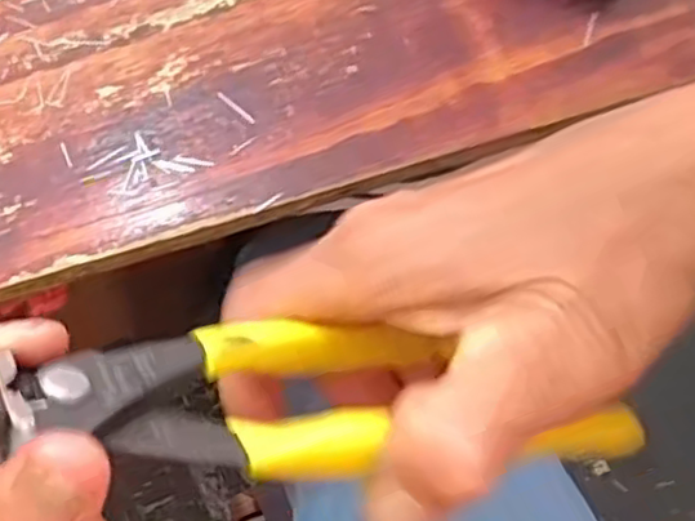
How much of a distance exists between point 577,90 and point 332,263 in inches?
8.61

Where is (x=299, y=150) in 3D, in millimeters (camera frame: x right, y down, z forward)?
(-22, -46, 370)

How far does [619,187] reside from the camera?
20.2 cm

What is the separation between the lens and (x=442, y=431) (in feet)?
0.600

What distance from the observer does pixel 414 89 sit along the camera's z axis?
0.391 meters

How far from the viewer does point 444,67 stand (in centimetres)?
39.7

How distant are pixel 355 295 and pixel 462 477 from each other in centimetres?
5.3

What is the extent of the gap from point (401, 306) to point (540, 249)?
3.3 centimetres

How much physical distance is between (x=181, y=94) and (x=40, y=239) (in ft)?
0.288

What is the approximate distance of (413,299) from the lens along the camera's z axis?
207mm

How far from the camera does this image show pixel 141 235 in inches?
13.61

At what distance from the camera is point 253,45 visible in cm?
38.6

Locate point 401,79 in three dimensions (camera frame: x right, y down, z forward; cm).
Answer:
(2.1, -7.7, 39.3)

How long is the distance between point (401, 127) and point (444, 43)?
0.047 m

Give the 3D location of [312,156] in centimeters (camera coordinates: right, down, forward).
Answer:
(-1.6, -4.3, 36.9)

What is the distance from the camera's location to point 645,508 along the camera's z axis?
3.556 ft

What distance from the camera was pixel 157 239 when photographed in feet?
1.140

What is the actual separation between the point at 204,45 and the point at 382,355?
20.4cm

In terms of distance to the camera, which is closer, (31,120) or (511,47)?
(31,120)
